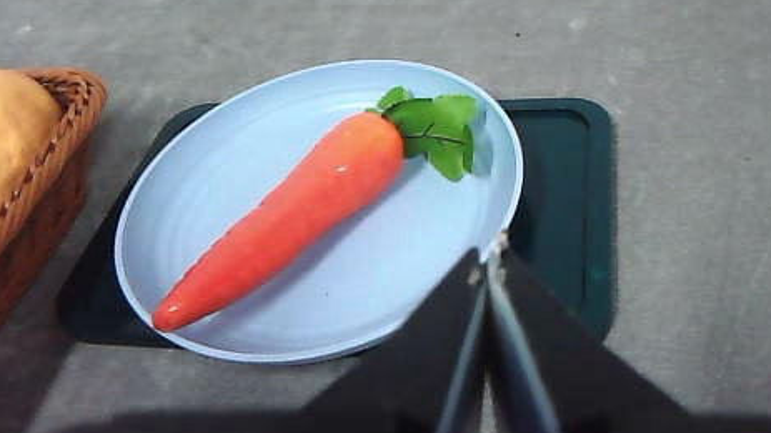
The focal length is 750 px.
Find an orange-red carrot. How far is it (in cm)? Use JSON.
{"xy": [353, 162], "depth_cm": 35.9}
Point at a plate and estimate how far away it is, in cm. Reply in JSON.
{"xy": [353, 287], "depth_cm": 34.9}
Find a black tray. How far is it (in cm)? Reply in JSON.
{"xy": [562, 228], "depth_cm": 36.5}
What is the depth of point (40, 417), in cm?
32.9
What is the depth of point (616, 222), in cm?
36.9
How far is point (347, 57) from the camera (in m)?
0.501
